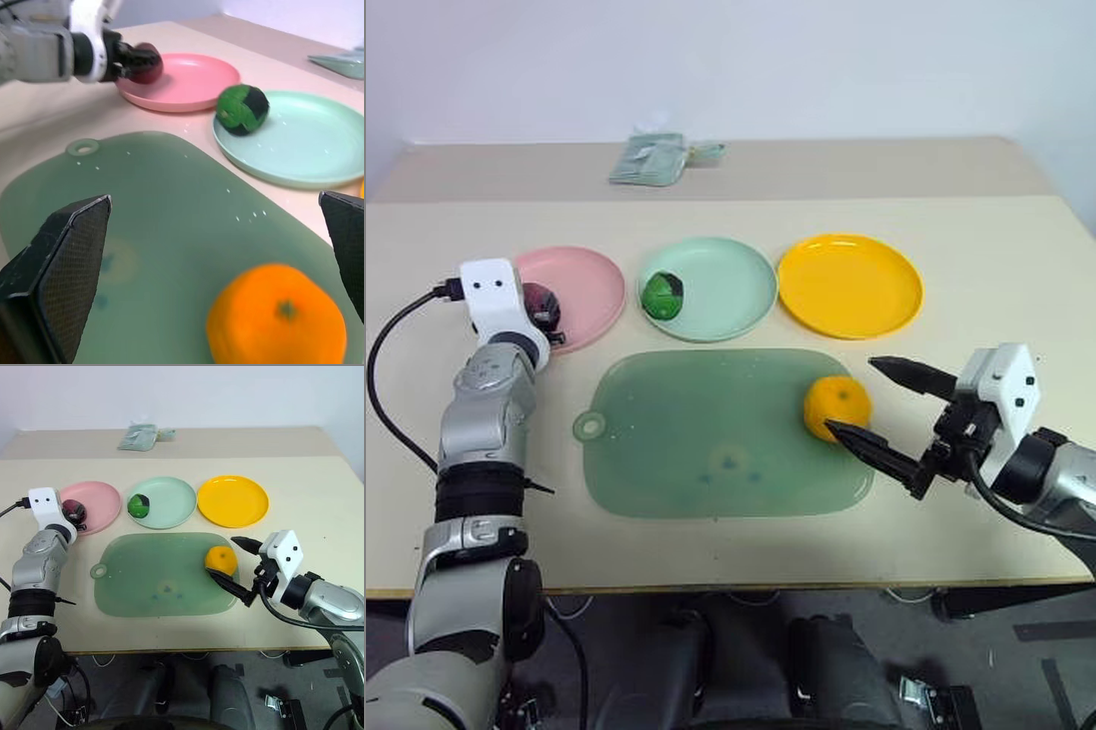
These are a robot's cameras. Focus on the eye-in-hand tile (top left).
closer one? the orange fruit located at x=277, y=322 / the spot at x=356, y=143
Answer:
orange fruit located at x=277, y=322
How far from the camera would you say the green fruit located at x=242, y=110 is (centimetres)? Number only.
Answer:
34.2
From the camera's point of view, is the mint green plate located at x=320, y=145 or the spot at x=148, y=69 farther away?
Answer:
spot at x=148, y=69
